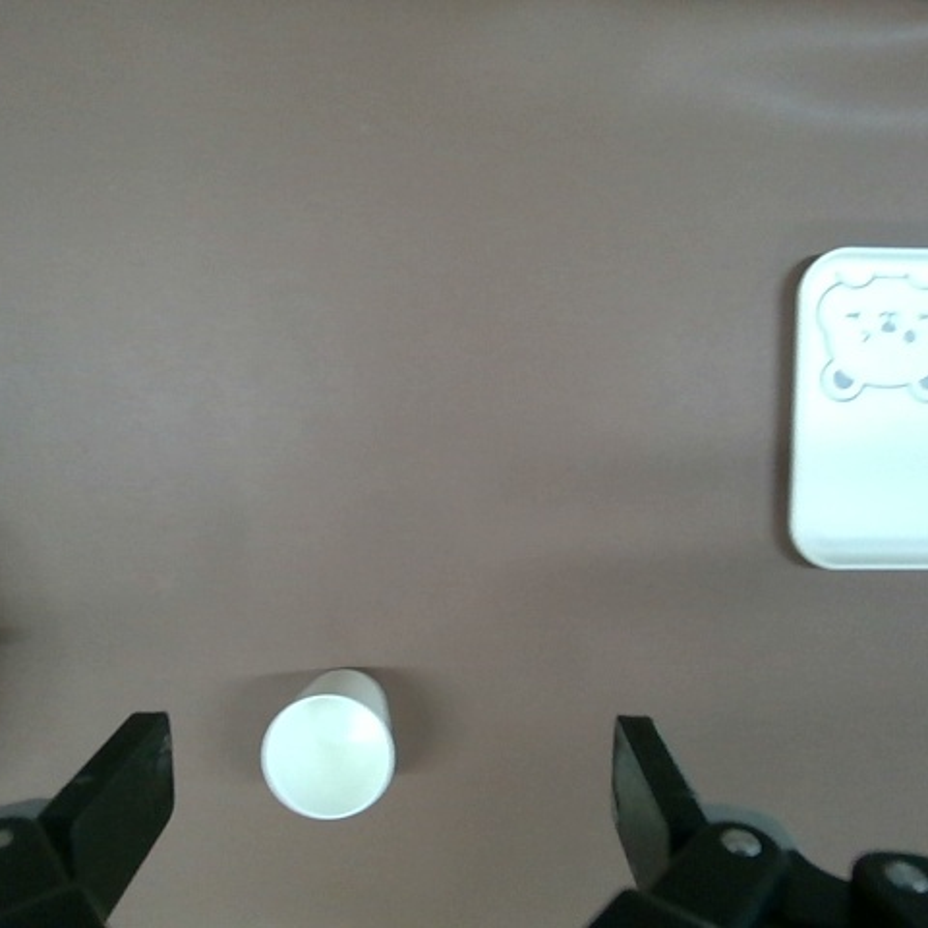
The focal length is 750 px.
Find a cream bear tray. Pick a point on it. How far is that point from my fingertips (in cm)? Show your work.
Where the fingertips would meet: at (392, 755), depth ~ 16.4 cm
Cream bear tray: at (921, 468), depth ~ 52.7 cm
Forward = object depth - fingertip depth = 52.7 - 16.4 = 36.3 cm
Right of the fingertips ~ 35.2 cm
Down from the fingertips ~ -6.5 cm
Straight-line distance = sqrt(forward**2 + right**2 + down**2) = sqrt(36.3**2 + 35.2**2 + (-6.5)**2) = 51.0 cm
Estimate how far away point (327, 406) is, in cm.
51.8
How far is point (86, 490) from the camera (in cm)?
51.8
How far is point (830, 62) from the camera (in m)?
0.51
